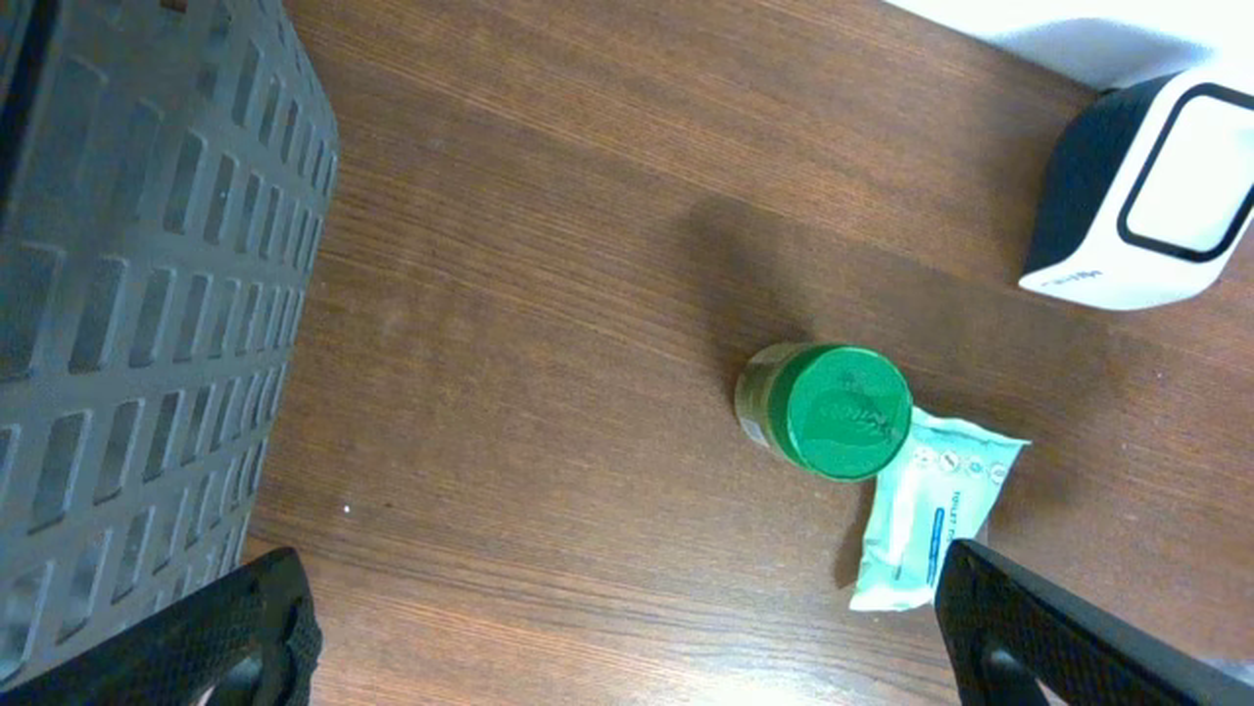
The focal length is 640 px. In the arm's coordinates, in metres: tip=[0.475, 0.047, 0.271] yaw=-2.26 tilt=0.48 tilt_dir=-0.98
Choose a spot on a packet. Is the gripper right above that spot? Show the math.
Packet: at (937, 487)
Spot straight below the gripper: (554, 413)
Gap right in the image ~ 0.231 m
Gap up in the image ~ -0.043 m
Image right, in the arm's axes = (cos(yaw), sin(yaw)) = (cos(-2.26), sin(-2.26)) = (-0.636, -0.772)
Image up, in the arm's axes = (-sin(yaw), cos(yaw)) = (0.772, -0.636)
Move = gap right * image right + gap up * image up = 0.231 * (-0.636, -0.772) + (-0.043) * (0.772, -0.636) = (-0.180, -0.151) m
New position = tip + move = (0.475, 0.047) + (-0.180, -0.151) = (0.295, -0.104) m
Distance to move = sqrt((-0.180)**2 + (-0.151)**2) = 0.235 m
Lined up (within 0.02 m)? 0.235 >= 0.02, so no
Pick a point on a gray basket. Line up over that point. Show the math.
Gray basket: at (171, 140)
Spot straight below the gripper: (554, 413)
Gap right in the image ~ -0.106 m
Gap up in the image ~ 0.088 m
Image right, in the arm's axes = (cos(yaw), sin(yaw)) = (cos(-2.26), sin(-2.26)) = (-0.636, -0.772)
Image up, in the arm's axes = (-sin(yaw), cos(yaw)) = (0.772, -0.636)
Move = gap right * image right + gap up * image up = -0.106 * (-0.636, -0.772) + 0.088 * (0.772, -0.636) = (0.135, 0.026) m
New position = tip + move = (0.475, 0.047) + (0.135, 0.026) = (0.610, 0.073) m
Distance to move = sqrt(0.135**2 + 0.026**2) = 0.137 m
Lined up already (within 0.02 m)? 0.137 >= 0.02, so no
